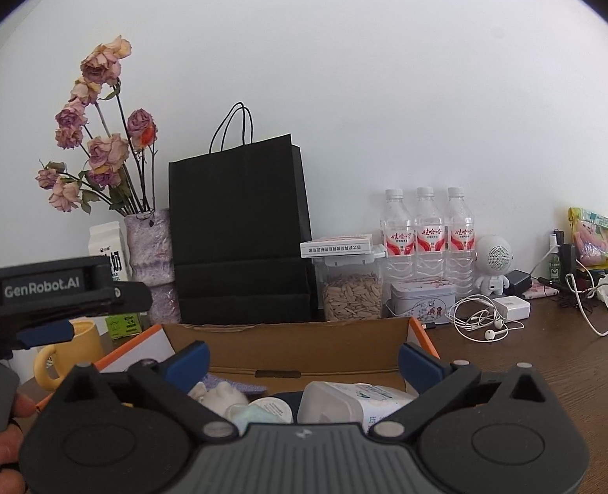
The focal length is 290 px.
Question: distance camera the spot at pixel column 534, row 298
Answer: 17.7 inches

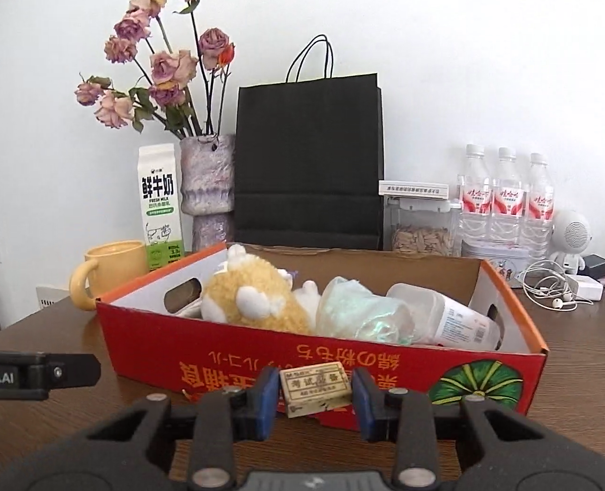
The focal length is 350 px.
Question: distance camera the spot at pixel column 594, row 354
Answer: 10.3 inches

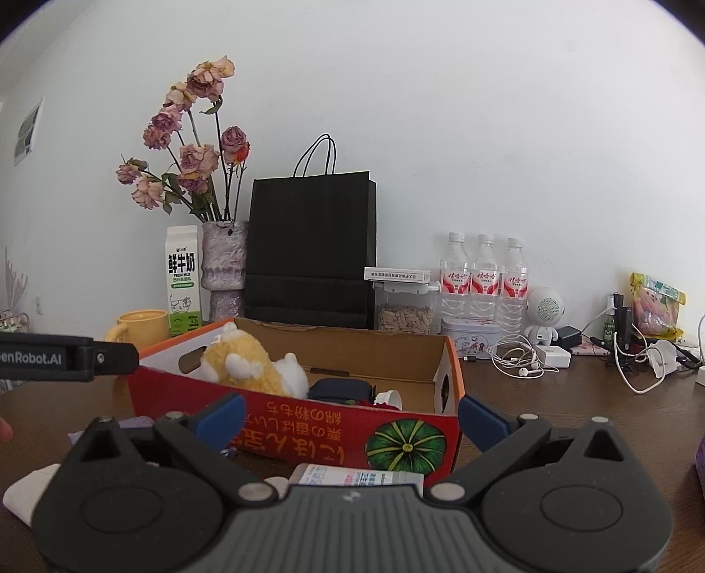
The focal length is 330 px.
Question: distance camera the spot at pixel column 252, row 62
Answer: 25.8 inches

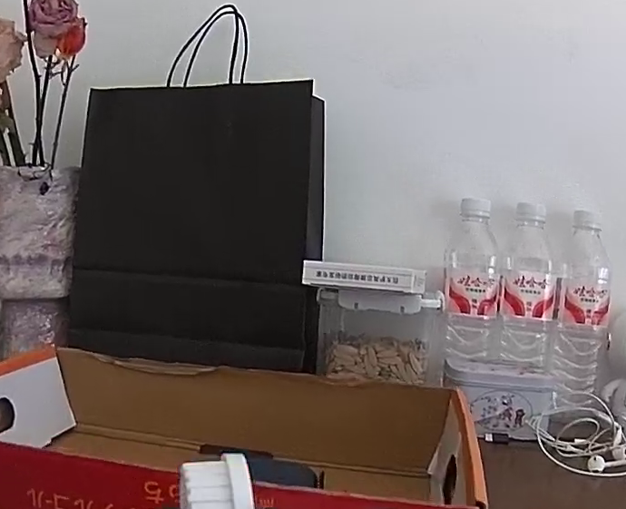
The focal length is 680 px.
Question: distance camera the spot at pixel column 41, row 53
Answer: 24.6 inches

